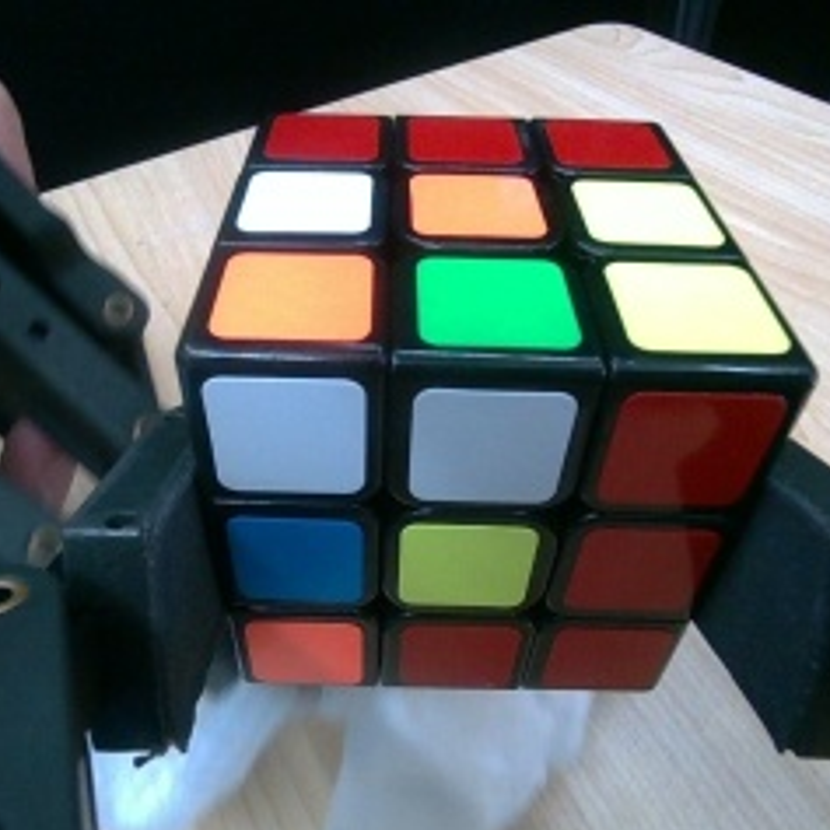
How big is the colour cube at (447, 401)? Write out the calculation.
Actual size ≈ 5.1 cm
Edges: (186, 396), (798, 409)
Size in pixels = √((798 - 186)² + (409 - 396)²) = 612 px
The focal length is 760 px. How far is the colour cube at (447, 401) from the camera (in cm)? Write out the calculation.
Distance from the camera = focal length · actual size / size in pixels = 760 · 5.1 / 612 = 6.3 cm
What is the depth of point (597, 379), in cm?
6.1
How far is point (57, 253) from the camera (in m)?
0.122
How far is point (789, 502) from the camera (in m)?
0.067
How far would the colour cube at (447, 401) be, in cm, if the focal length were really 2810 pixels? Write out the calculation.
Distance from the camera = focal length · actual size / size in pixels = 2810 · 5.1 / 612 = 23.4 cm
